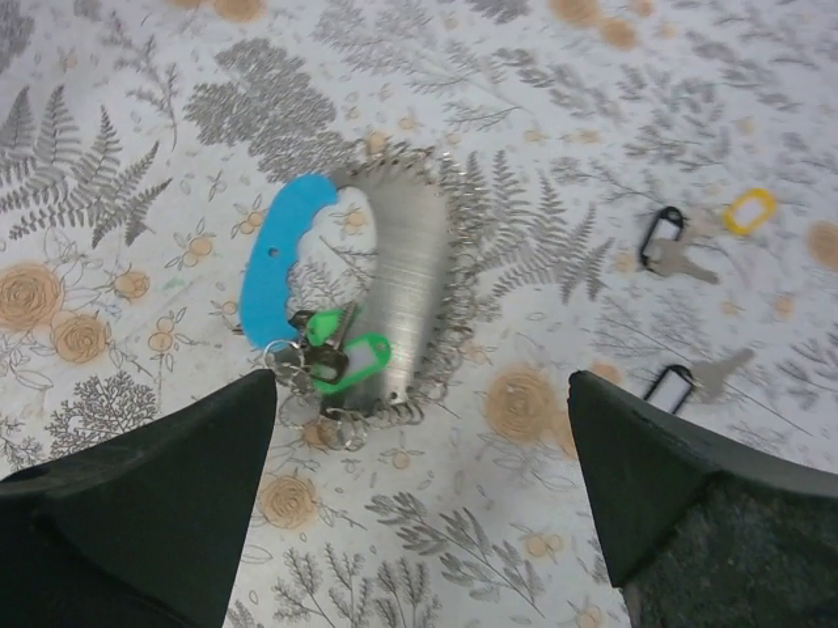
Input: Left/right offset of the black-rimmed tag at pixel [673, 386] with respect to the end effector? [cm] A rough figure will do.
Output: right 16
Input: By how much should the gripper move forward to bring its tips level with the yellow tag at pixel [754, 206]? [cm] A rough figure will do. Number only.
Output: 21
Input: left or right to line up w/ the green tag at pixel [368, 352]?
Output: left
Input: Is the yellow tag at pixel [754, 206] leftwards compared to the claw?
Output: No.
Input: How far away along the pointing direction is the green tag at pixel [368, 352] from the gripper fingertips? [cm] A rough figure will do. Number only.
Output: 9
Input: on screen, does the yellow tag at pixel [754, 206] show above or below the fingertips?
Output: Above.
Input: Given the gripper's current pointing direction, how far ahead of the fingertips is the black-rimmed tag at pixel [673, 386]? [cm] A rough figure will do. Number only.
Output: 9
